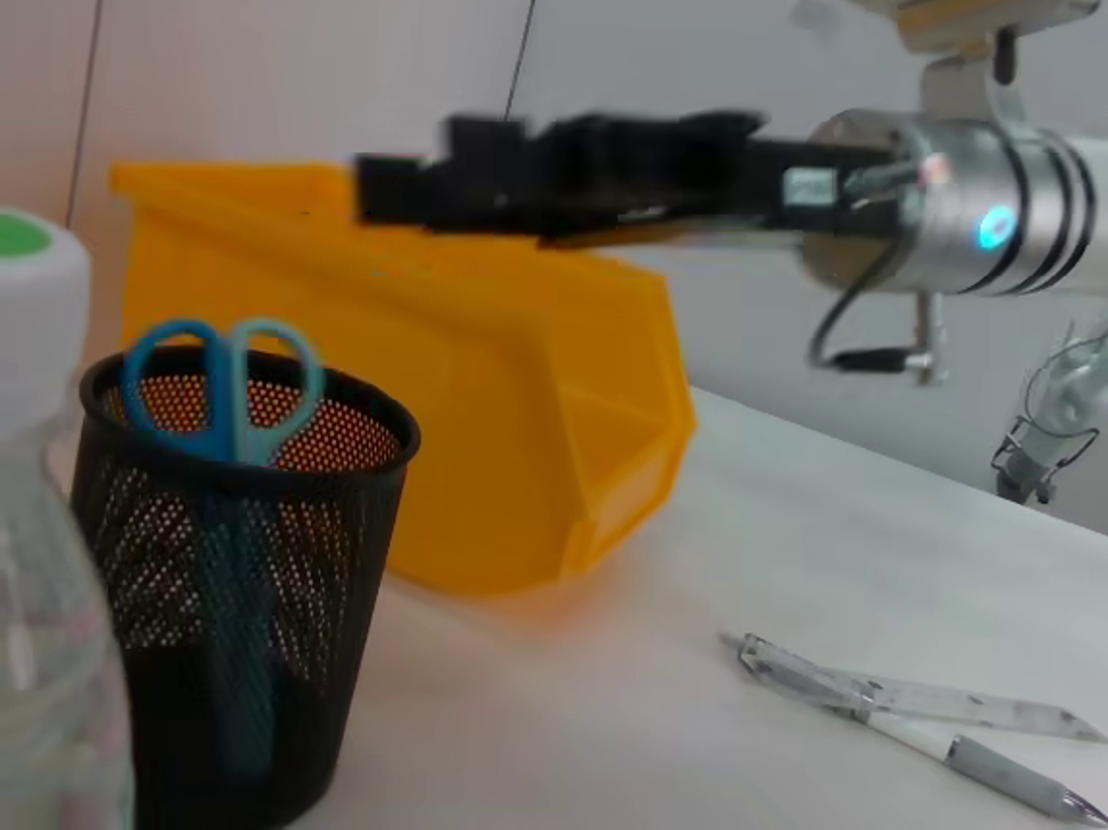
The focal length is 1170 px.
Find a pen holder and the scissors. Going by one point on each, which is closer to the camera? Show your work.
Pen holder: at (238, 570), depth ≈ 28.2 cm
Scissors: at (228, 437), depth ≈ 32.5 cm
Depths: 28.2 < 32.5
Closer to the camera: pen holder
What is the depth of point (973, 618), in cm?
56.5
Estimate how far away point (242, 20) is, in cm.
56.5
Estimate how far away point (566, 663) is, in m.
0.426
